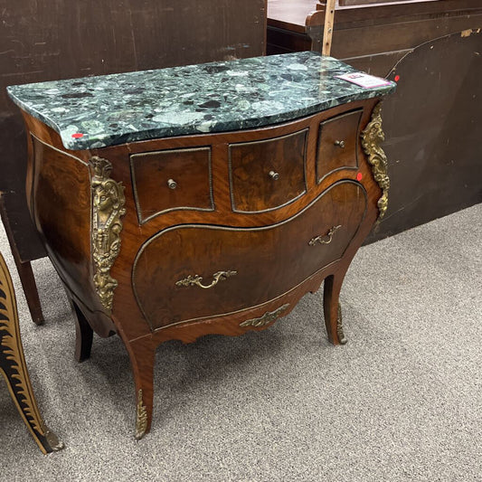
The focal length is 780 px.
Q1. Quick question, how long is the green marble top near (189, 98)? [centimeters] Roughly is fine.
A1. 86 centimeters.

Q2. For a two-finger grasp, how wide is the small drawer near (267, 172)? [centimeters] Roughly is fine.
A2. 23 centimeters.

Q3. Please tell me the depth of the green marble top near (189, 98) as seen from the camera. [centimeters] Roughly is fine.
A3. 183 centimeters.

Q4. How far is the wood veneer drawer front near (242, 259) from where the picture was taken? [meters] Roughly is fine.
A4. 1.90 meters.

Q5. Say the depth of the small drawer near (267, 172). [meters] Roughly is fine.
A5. 1.82 meters.

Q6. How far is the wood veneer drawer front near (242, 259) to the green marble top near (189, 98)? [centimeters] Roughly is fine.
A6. 40 centimeters.

